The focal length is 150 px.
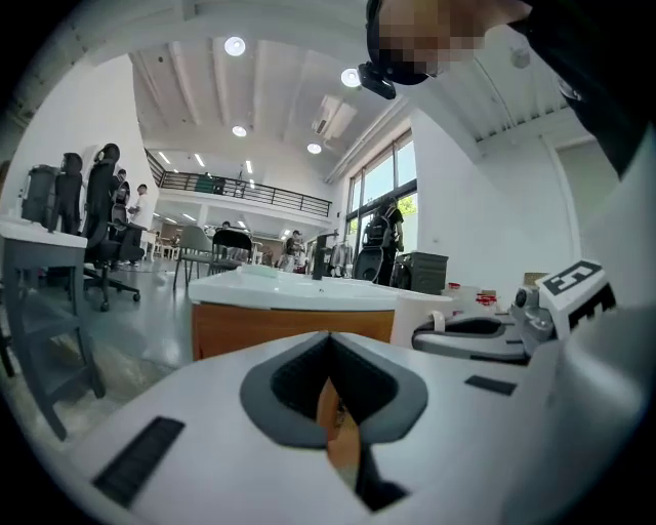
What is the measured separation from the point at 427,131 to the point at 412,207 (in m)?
1.735

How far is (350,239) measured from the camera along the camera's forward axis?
5803mm

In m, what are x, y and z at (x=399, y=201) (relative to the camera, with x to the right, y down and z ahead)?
(1.813, -1.487, 3.653)

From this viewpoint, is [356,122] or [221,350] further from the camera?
[356,122]

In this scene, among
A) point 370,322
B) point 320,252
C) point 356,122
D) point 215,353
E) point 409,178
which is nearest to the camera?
point 215,353

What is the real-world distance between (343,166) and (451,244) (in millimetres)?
5246

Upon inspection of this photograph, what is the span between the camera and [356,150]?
15.573ft

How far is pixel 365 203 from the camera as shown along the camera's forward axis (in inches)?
200.38

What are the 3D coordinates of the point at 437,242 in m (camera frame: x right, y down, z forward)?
(1.782, -0.274, 2.239)

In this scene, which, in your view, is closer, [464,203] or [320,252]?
[320,252]

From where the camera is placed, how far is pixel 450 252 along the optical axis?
200.1cm

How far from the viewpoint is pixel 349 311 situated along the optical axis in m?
0.262

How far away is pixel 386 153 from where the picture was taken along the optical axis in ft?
13.953

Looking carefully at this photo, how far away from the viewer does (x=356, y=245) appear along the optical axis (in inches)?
207.08

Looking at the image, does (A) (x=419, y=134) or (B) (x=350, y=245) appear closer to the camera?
(A) (x=419, y=134)

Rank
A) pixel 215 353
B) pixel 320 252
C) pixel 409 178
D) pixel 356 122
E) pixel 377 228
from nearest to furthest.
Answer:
pixel 215 353 → pixel 320 252 → pixel 377 228 → pixel 409 178 → pixel 356 122

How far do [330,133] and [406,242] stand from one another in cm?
463.9

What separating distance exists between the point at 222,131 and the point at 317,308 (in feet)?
27.160

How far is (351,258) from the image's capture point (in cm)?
513.4

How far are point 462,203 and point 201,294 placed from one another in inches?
113.48

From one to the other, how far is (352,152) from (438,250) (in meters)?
4.644

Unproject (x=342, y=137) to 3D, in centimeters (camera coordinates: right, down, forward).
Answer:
(51.5, -446.2, 482.6)

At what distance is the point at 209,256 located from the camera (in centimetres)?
154.7
